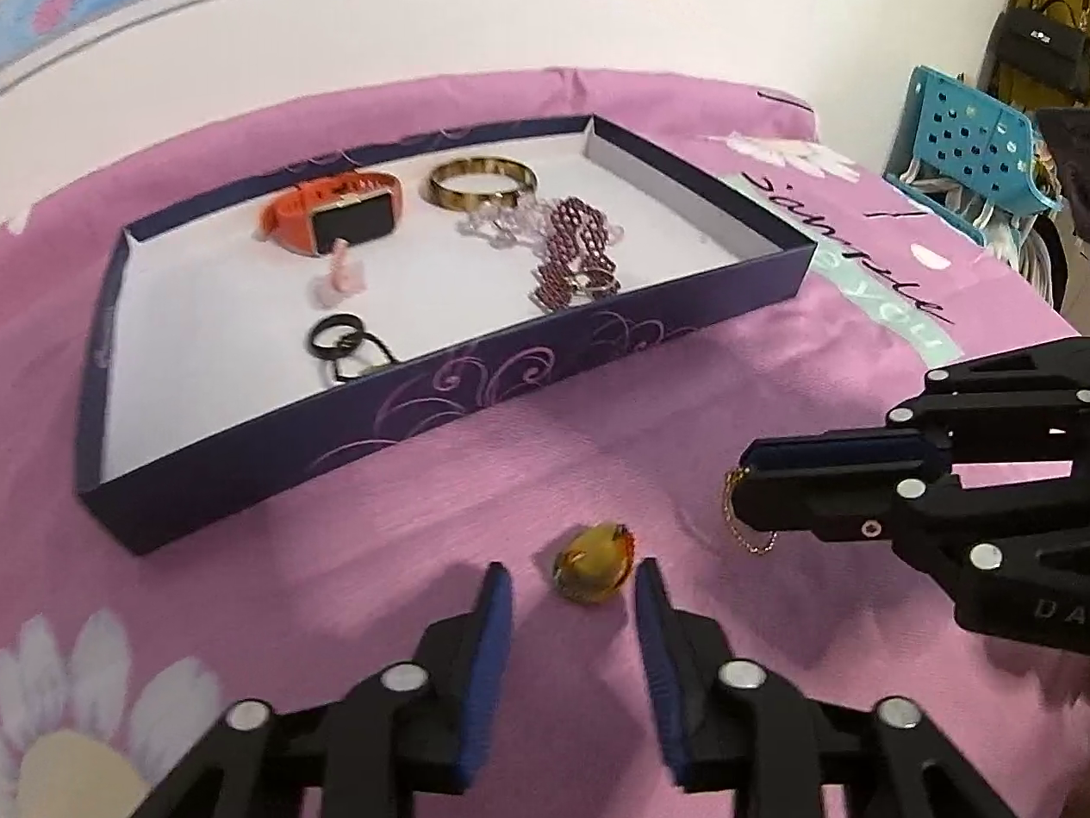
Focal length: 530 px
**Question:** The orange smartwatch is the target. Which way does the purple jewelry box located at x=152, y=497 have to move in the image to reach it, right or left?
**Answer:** right

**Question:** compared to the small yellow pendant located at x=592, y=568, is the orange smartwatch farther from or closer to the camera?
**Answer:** farther

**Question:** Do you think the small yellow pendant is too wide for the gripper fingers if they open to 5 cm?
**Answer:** no

